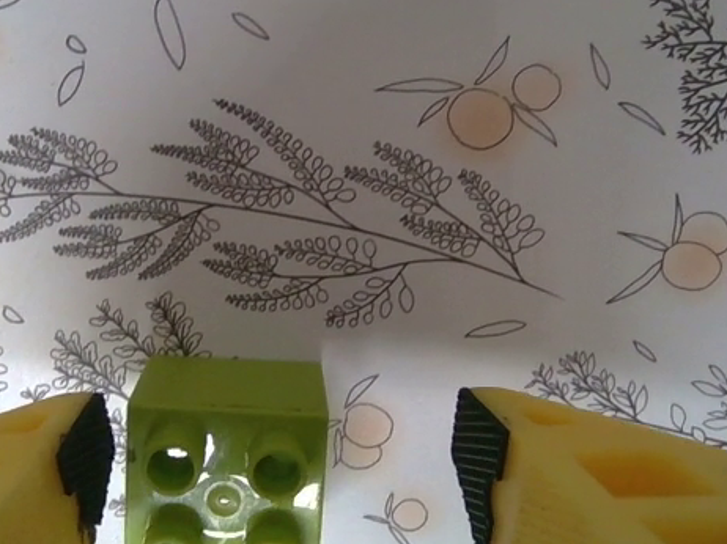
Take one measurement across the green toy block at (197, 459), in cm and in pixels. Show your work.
Real size ≈ 3.0 cm
Opposite edges: (128, 458), (325, 463)
Size in the image = √((325 − 128)² + (463 − 458)²) = 197 px
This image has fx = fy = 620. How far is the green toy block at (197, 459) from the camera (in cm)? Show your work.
Distance from the camera = focal length × real size / size in the image = 620 × 3.0 / 197 = 9.4 cm
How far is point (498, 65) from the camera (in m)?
0.106
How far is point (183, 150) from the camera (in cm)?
10.8
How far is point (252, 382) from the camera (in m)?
0.104
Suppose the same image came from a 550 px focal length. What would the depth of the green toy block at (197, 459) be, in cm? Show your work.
Distance from the camera = focal length × real size / size in the image = 550 × 3.0 / 197 = 8.4 cm
